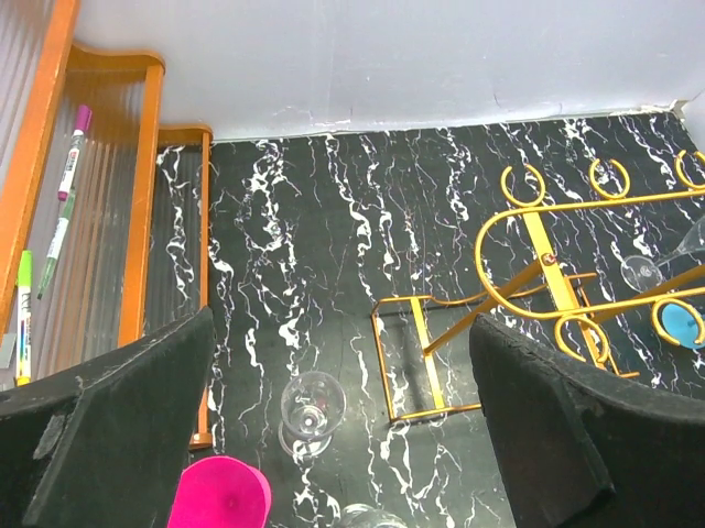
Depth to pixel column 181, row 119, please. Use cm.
68.8

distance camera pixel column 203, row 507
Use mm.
376

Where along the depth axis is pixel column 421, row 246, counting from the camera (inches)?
26.5

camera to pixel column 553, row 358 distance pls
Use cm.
10.0

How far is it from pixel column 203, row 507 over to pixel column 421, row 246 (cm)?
45.4

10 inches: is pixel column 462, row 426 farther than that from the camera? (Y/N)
Y.

